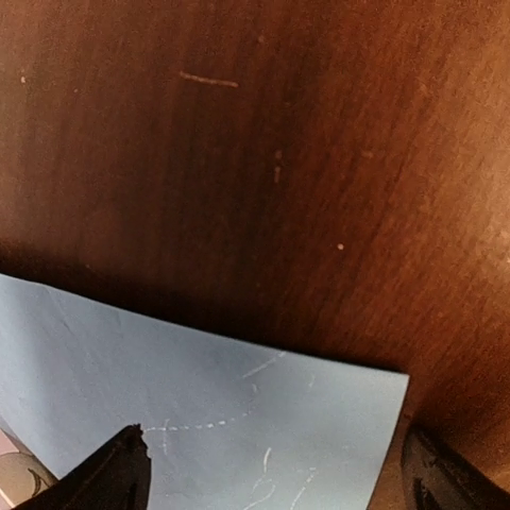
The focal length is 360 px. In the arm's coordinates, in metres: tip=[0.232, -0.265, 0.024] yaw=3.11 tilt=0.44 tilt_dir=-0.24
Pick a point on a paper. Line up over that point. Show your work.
Paper: at (257, 427)
Going straight down, the gripper lands at: (297, 419)
Error right in the picture ≈ -0.015 m
Error up in the picture ≈ -0.010 m
Picture right, in the arm's axes = (cos(yaw), sin(yaw)) = (cos(3.11), sin(3.11)) = (-1.000, 0.032)
Picture up, in the arm's axes = (-sin(yaw), cos(yaw)) = (-0.032, -1.000)
Move = error right × picture right + error up × picture up = -0.015 × (-1.000, 0.032) + (-0.010) × (-0.032, -1.000) = (0.015, 0.010) m
New position = tip + move = (0.232, -0.265) + (0.015, 0.010) = (0.247, -0.255) m
Length of the move = √(0.015² + 0.010²) = 0.018 m
Already lined up (within 0.02 m)? 0.018 < 0.02, so yes
